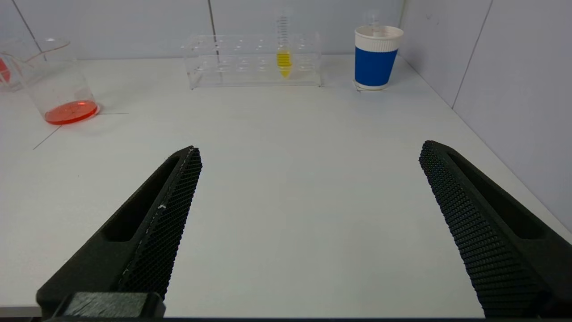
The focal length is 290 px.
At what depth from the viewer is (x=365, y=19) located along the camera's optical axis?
24.52 inches

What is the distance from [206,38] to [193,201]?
474 mm

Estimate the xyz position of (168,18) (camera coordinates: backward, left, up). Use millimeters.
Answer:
(-613, 254, 310)

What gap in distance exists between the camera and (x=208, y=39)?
0.64 meters

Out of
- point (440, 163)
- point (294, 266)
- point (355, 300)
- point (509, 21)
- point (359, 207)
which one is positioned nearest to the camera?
point (440, 163)

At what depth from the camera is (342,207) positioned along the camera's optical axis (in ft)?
0.96

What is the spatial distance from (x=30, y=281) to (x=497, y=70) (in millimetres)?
522

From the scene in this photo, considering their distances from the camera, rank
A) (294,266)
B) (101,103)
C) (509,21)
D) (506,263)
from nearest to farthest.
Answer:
(506,263) < (294,266) < (509,21) < (101,103)

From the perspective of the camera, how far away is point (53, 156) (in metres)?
0.37

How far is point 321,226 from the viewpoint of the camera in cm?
27.3

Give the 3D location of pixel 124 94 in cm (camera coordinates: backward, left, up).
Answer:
(-51.2, 29.0, 12.5)

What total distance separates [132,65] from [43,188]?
1.295 ft

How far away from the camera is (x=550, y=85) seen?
0.28 metres

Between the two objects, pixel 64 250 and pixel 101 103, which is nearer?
pixel 64 250

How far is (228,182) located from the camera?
32.5 centimetres

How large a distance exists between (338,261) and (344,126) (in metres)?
0.22

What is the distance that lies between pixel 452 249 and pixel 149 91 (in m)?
0.52

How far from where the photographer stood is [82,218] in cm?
28.6

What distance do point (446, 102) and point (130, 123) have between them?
0.49m

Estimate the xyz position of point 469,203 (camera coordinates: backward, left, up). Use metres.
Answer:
(-0.089, -0.056, -0.012)

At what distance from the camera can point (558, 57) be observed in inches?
10.76

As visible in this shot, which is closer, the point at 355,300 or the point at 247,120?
the point at 355,300

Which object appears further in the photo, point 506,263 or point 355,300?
point 355,300
